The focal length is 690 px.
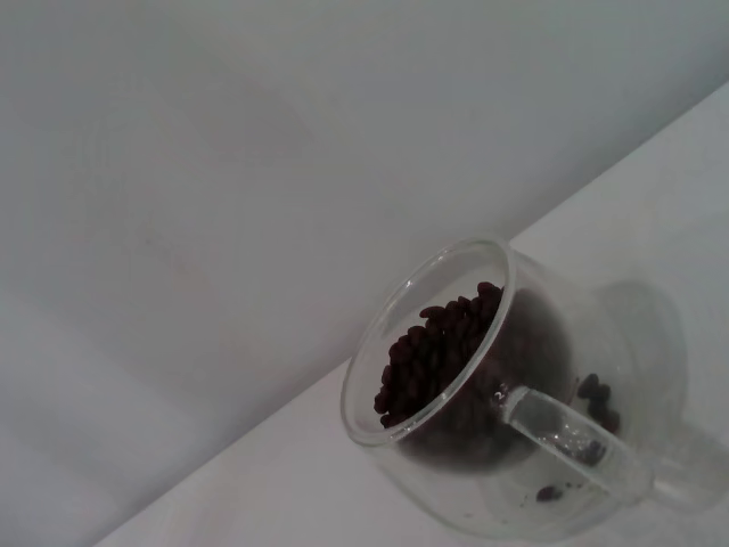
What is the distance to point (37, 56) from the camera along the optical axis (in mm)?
371

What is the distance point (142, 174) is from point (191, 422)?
228 millimetres

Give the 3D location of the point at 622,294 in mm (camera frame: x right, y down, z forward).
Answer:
(117, 9, 325)

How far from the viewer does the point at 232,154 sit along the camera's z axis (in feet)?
1.333

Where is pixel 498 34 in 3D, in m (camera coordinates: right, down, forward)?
(0.066, -0.126, 0.363)

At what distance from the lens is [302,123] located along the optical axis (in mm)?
394

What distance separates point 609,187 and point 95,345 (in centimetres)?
36.5

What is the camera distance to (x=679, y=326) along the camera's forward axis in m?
0.289

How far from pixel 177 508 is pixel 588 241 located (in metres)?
0.419

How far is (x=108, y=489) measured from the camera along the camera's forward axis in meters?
0.611

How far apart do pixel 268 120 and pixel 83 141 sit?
10.8cm

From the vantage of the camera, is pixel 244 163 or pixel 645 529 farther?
pixel 244 163

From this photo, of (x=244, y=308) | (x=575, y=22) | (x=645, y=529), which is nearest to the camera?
(x=645, y=529)

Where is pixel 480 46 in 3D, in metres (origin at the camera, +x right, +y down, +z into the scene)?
(0.057, -0.121, 0.367)

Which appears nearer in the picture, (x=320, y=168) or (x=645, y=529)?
(x=645, y=529)

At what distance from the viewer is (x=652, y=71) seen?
37.6 cm

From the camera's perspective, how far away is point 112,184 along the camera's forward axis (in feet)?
1.373

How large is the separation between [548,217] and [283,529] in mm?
251

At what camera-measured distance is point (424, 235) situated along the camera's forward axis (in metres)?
0.443

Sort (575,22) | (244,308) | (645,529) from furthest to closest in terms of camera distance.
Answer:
1. (244,308)
2. (575,22)
3. (645,529)

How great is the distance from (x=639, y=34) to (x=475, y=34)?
0.085 metres

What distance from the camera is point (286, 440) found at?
507 millimetres
